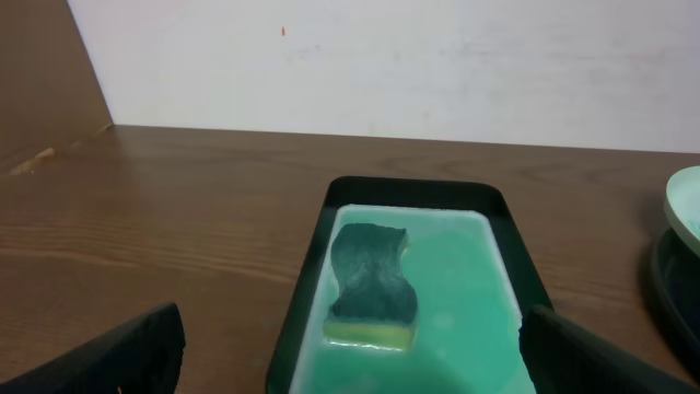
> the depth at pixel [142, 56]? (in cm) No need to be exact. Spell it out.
fifty-nine centimetres
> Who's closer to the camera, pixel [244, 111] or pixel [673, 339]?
pixel [673, 339]
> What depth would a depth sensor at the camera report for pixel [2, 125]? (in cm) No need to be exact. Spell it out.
forty-nine centimetres
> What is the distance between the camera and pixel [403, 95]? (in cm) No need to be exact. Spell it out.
fifty-seven centimetres
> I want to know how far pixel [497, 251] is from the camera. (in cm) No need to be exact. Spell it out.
thirty-five centimetres
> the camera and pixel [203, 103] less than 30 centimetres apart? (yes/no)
no
